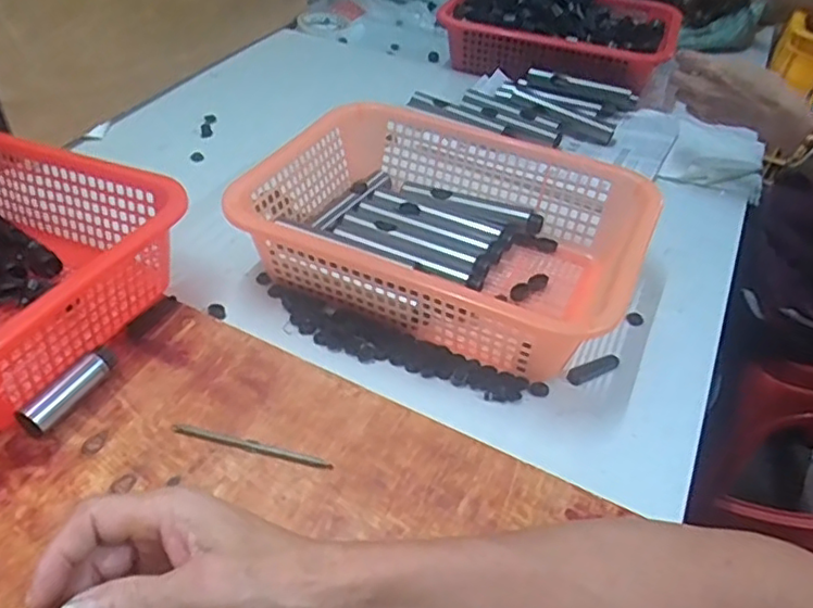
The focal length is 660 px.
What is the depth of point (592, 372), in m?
0.549
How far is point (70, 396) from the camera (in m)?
0.462
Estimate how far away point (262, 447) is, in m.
0.461
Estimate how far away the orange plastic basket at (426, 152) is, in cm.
60.1
